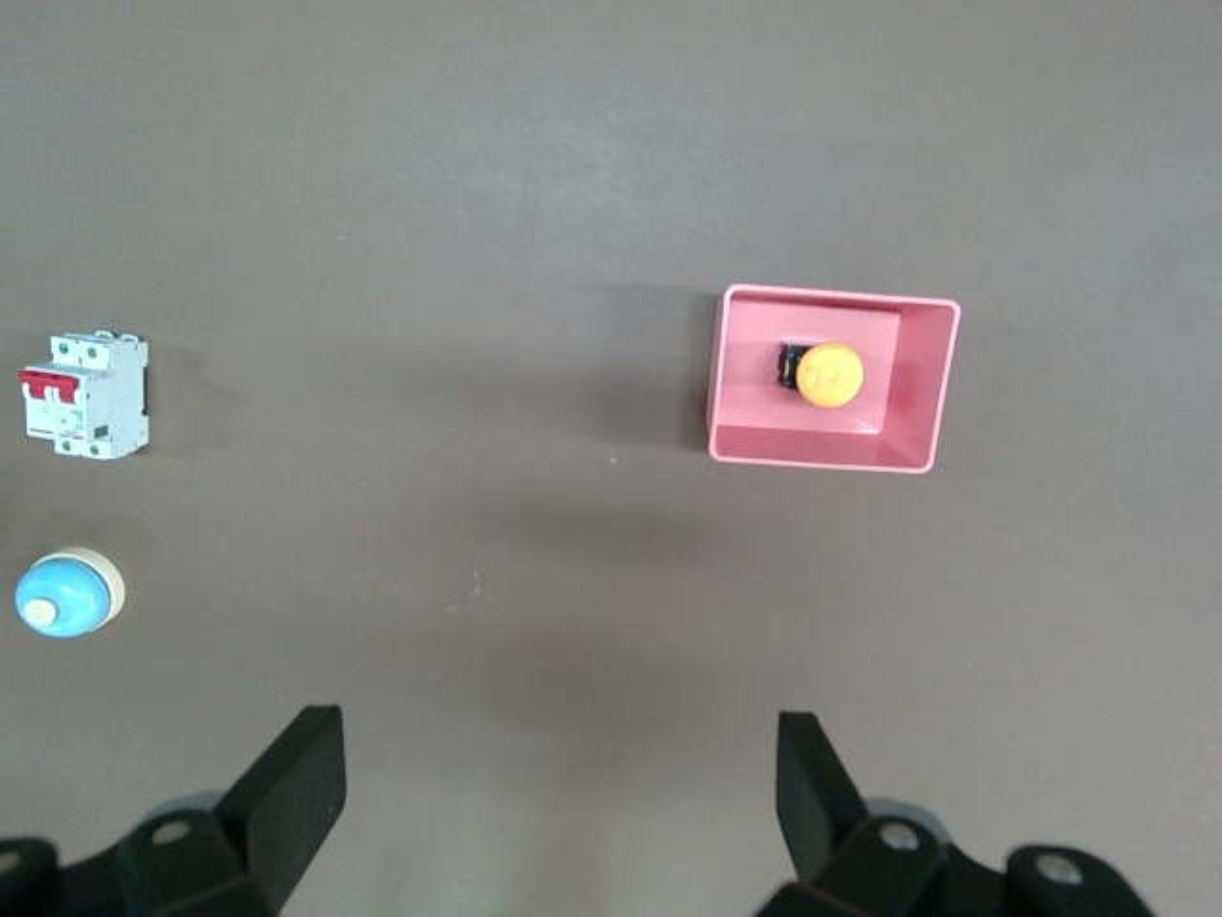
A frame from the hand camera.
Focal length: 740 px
Should the camera swing right or left to carry the yellow button at (829,367) away from the centre of the view?
(1) right (2) left
(2) left
To drop the yellow button at (829,367) out of the shot soonest, which way should the camera pan, right or left?
(1) left (2) right
(1) left
